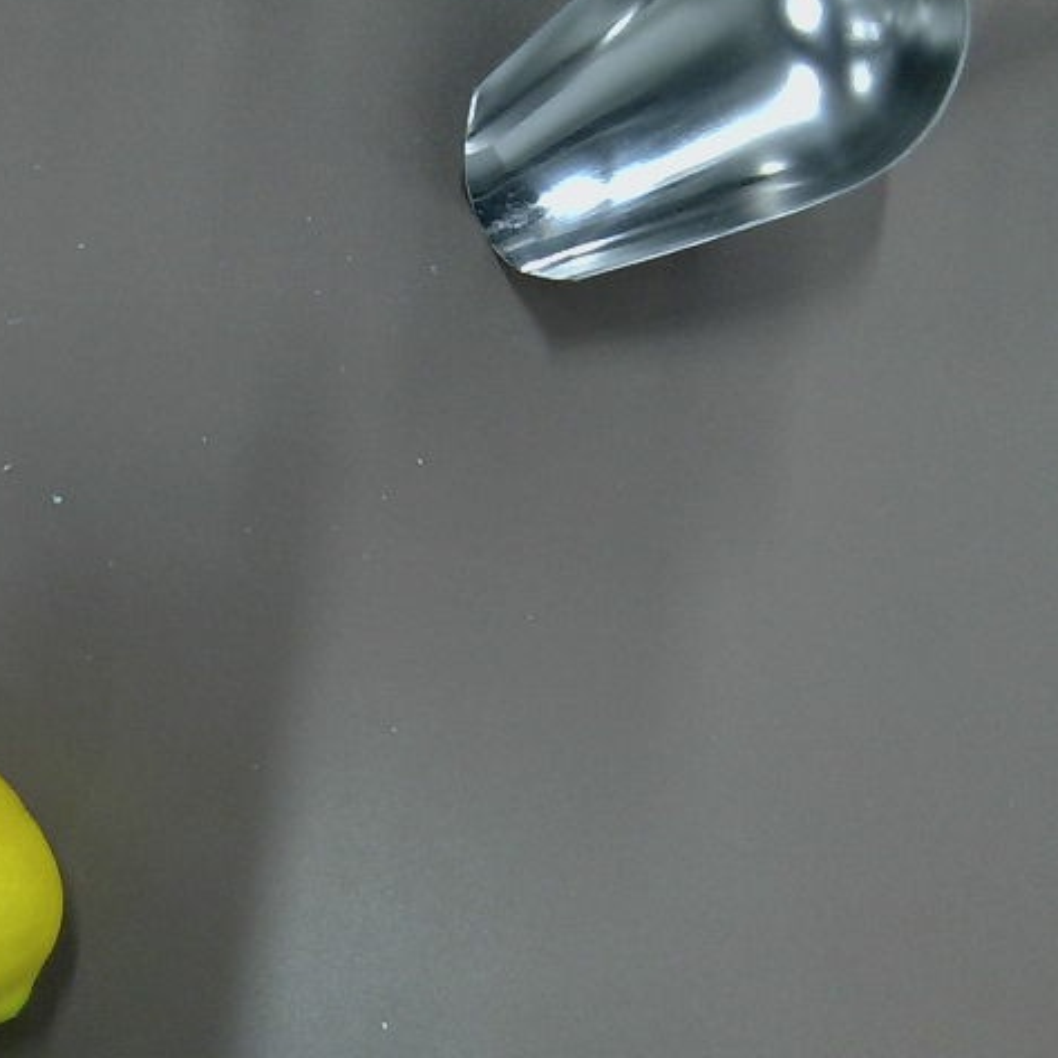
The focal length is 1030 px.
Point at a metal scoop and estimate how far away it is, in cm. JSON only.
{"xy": [674, 117], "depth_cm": 31.3}
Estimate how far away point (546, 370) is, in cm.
33.3
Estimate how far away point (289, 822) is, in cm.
33.1
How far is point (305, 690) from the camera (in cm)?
33.2
